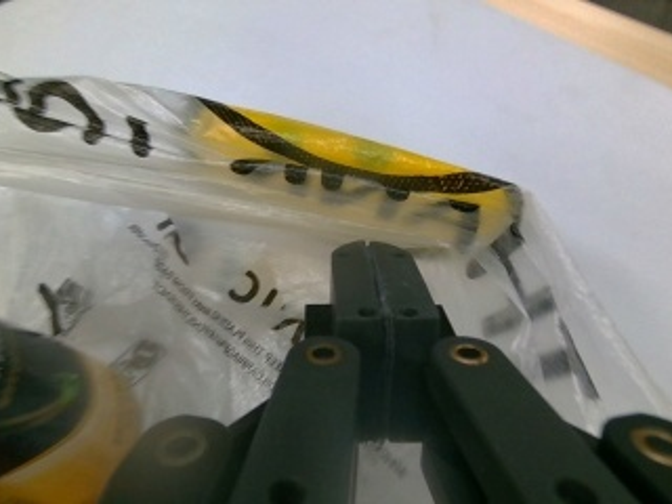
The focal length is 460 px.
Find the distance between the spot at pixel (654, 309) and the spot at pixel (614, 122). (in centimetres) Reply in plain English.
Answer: The segment joining the spot at pixel (654, 309) and the spot at pixel (614, 122) has a length of 9.8 cm.
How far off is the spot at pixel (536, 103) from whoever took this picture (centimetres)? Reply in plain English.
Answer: The distance between the lens and the spot at pixel (536, 103) is 22.9 cm.
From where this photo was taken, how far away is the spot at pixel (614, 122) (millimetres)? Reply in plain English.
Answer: The depth of the spot at pixel (614, 122) is 217 mm.
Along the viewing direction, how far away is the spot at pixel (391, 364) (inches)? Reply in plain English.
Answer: Measured from the camera, the spot at pixel (391, 364) is 3.1 in away.
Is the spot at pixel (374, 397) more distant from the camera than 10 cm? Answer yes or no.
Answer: No.
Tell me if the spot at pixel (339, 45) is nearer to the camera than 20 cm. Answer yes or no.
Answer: No.
